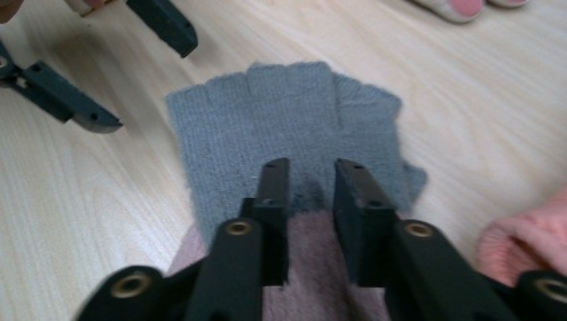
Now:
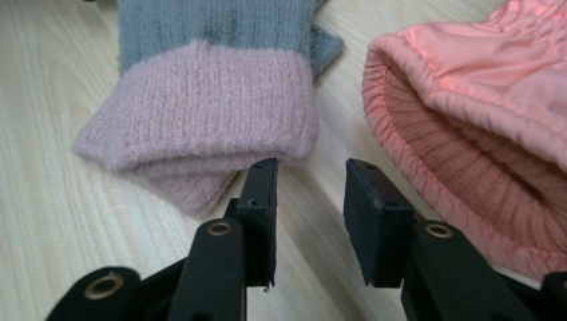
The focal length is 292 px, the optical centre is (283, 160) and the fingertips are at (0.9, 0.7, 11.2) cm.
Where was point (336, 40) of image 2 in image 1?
[420, 173]
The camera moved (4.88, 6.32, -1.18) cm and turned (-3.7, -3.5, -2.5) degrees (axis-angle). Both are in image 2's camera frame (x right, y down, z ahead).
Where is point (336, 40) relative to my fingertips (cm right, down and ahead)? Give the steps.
Same point in image 1: (420, 173)
Lens distortion: small
Corrected for the turn = (420, 173) rotated by (3.7, 3.5, 2.5) degrees = (442, 161)
Shift in y = 161 - 40 = 121 px
Pixels from centre = 161 - 160 = 1 px
Depth = (focal length × move down - pixels from centre × move ahead) / shift = (292 × 6.32 - 1 × (-1.18)) / 121 = (1845.44 - (-1.18)) / 121 = 1846.62 / 121 = 15.3 cm
Right of the camera = (x - centre x) × depth / focal length = (336 - 283) × 15.3 / 292 = 2.8 cm
Down from the camera = (y - centre y) × depth / focal length = (40 - 160) × 15.3 / 292 = -6.3 cm
From the fingertips = (right, down, depth) - fingertips = (2.8, -6.3, 15.3) - (0.9, 0.7, 11.2) = (1.9, -7.0, 4.1) cm
Between the fingers? no
